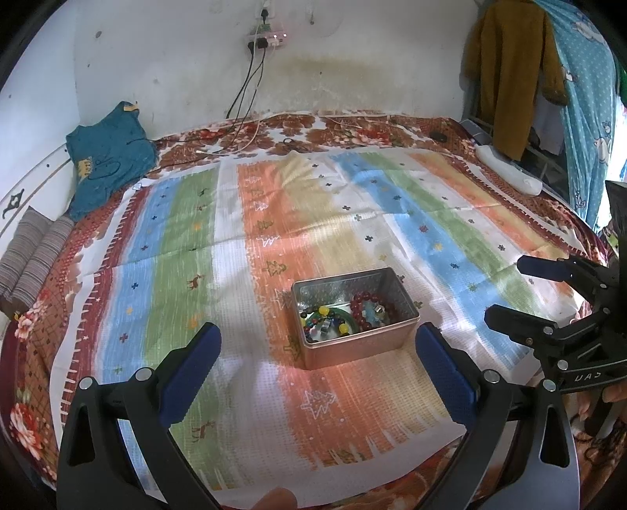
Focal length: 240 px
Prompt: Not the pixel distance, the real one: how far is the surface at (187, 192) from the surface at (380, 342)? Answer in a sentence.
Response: Taking depth into account, the surface at (187, 192) and the surface at (380, 342) are 600 mm apart.

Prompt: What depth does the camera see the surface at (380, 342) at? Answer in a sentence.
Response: The distance from the camera to the surface at (380, 342) is 268 mm.

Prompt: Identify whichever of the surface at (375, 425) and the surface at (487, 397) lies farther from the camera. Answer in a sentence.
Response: Between the surface at (375, 425) and the surface at (487, 397), the more distant from the lens is the surface at (375, 425).

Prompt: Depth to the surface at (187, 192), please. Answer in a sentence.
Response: Relative to the camera, the surface at (187, 192) sits at a depth of 573 mm.

